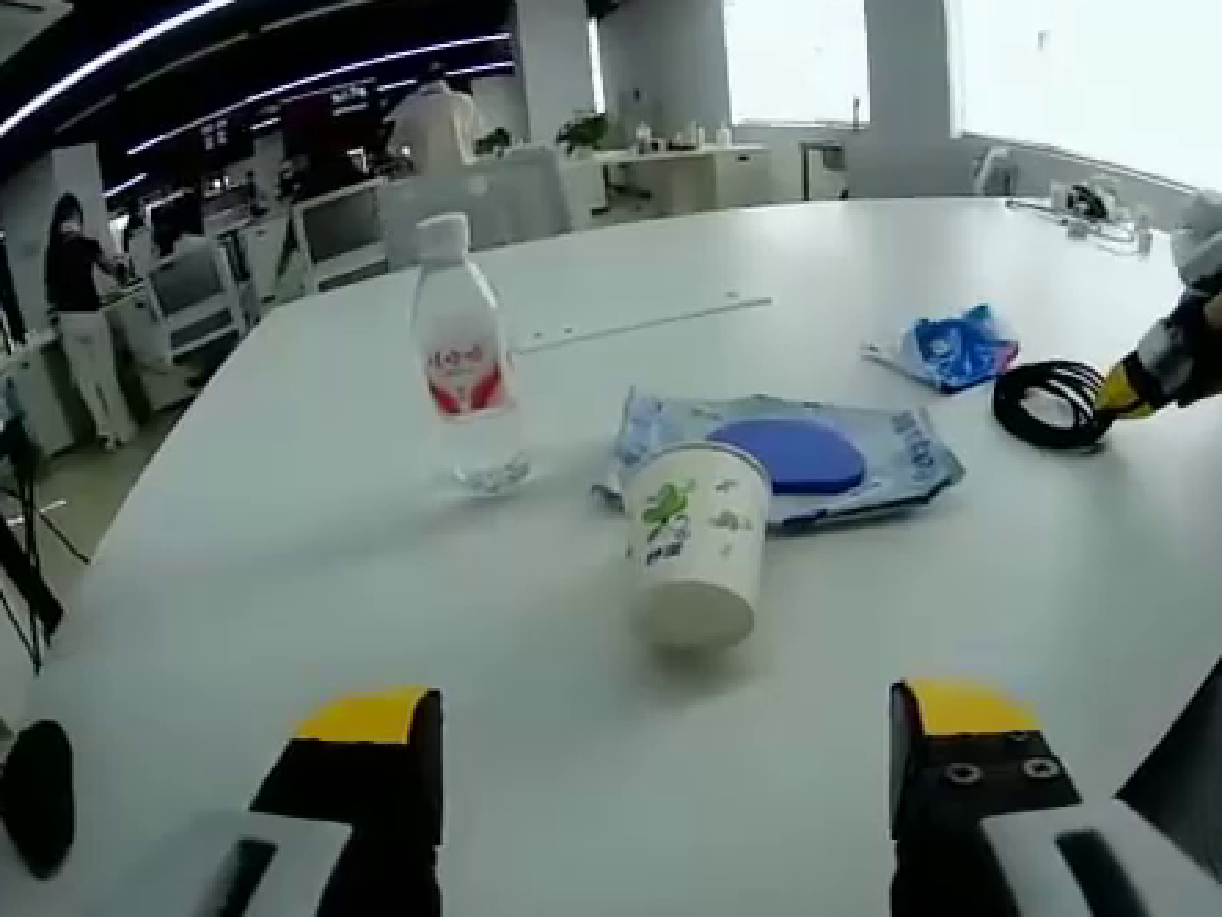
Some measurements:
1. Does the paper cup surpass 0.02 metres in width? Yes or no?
yes
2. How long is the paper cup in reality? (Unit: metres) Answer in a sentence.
I make the paper cup about 0.094 metres.
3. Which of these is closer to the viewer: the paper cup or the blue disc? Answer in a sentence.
I'd say the paper cup.
